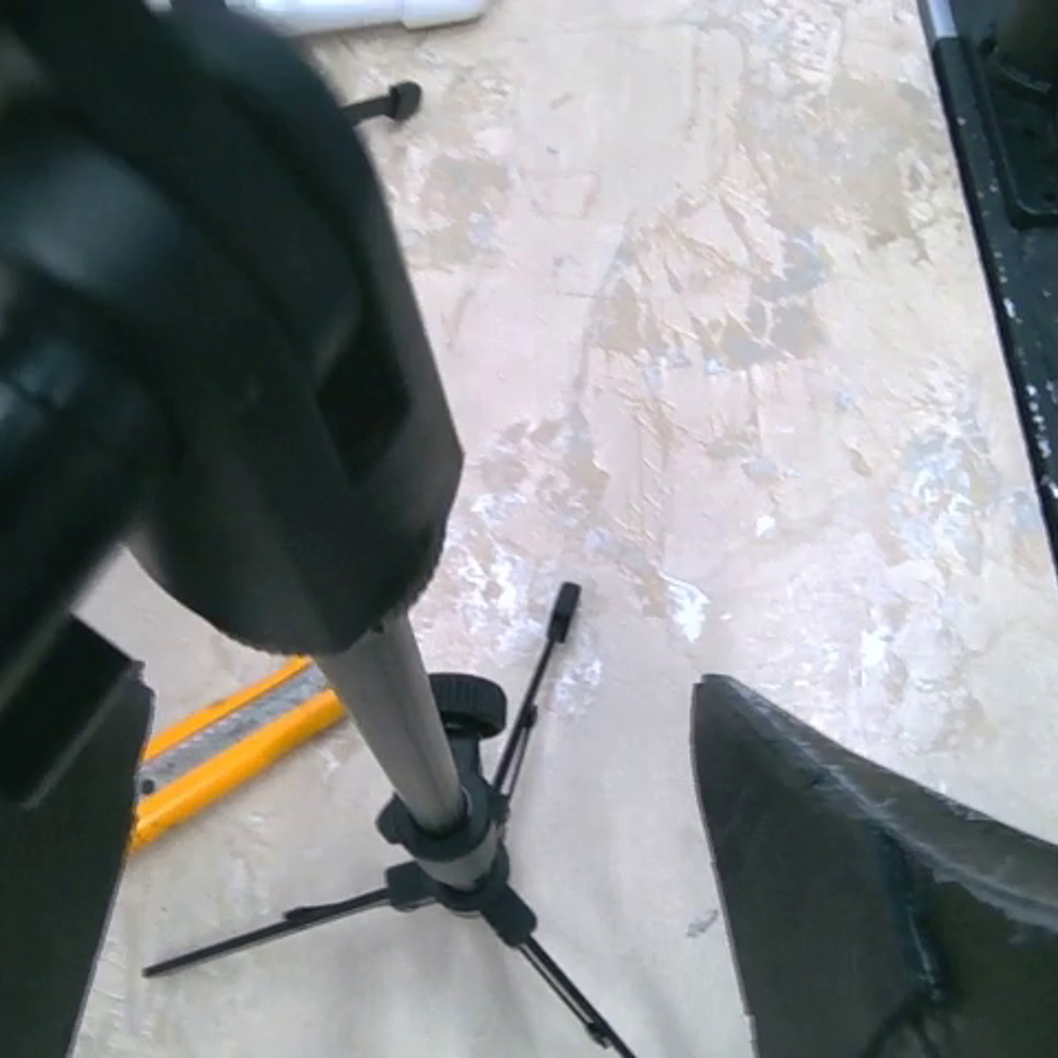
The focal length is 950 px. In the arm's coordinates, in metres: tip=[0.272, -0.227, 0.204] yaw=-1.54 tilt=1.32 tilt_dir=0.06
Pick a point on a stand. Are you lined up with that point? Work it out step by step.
Stand: pixel (488, 893)
Going straight down, the gripper lands at: (503, 870)
Error right in the picture ≈ 0.001 m
Error up in the picture ≈ -0.016 m
Picture right, in the arm's axes = (cos(yaw), sin(yaw)) = (cos(-1.54), sin(-1.54)) = (0.031, -1.000)
Picture up, in the arm's axes = (-sin(yaw), cos(yaw)) = (1.000, 0.031)
Move = error right * picture right + error up * picture up = 0.001 * (0.031, -1.000) + (-0.016) * (1.000, 0.031) = (-0.016, -0.001) m
New position = tip + move = (0.272, -0.227) + (-0.016, -0.001) = (0.256, -0.228) m
Length of the move = sqrt((-0.016)^2 + (-0.001)^2) = 0.016 m
Lined up (within 0.02 m)? 0.016 < 0.02, so yes
